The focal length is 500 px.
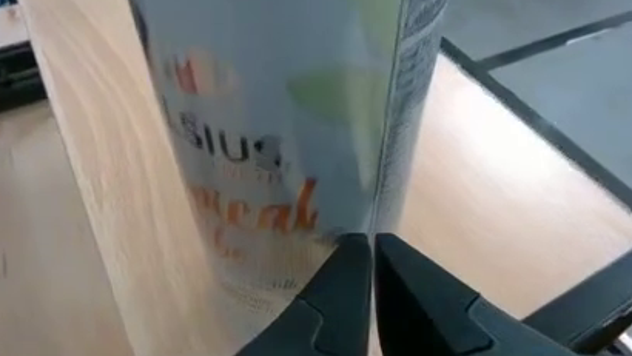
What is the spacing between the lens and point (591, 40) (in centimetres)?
207.7

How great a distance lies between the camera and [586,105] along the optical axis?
5.897 feet

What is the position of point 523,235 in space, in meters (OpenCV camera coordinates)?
(0.082, 0.022, 0.194)

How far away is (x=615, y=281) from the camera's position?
14.5cm

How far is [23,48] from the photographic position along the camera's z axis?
484 millimetres

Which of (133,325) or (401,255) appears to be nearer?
(401,255)

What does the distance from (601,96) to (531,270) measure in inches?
76.92

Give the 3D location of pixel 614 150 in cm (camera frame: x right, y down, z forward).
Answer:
(100.7, -9.3, 164.9)

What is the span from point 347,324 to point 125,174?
0.555 ft

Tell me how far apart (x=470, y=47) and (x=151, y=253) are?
204.5 centimetres

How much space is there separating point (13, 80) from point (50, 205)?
0.481ft

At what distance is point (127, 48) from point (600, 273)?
246 millimetres

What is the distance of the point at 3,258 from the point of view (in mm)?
353

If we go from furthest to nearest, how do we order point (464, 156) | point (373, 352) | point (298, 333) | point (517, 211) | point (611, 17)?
1. point (611, 17)
2. point (464, 156)
3. point (517, 211)
4. point (373, 352)
5. point (298, 333)

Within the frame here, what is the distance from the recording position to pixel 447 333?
63 millimetres

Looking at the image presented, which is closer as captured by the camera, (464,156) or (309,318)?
(309,318)

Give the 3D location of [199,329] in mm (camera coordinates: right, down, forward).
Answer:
(-38, 50, 167)

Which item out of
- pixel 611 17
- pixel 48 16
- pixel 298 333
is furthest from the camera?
pixel 611 17

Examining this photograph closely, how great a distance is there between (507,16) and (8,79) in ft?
7.079

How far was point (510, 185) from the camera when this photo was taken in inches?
8.33

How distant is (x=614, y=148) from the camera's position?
1.655 metres

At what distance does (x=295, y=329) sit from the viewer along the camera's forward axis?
0.215 ft

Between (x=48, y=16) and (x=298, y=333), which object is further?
(x=48, y=16)
